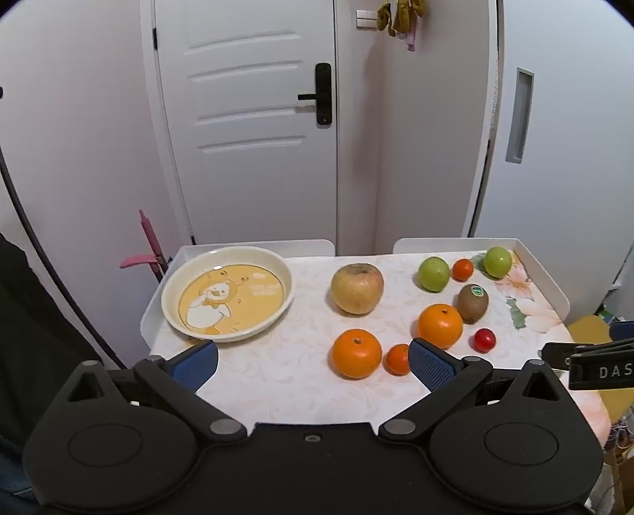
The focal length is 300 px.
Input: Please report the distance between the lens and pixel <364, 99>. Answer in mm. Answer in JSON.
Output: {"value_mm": 1086}
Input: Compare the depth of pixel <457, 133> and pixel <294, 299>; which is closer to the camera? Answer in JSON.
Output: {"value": "pixel <294, 299>"}
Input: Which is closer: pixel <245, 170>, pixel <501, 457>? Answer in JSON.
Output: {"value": "pixel <501, 457>"}
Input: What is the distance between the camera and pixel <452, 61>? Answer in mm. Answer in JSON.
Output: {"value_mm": 467}
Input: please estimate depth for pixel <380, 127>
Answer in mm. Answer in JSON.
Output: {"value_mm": 1144}
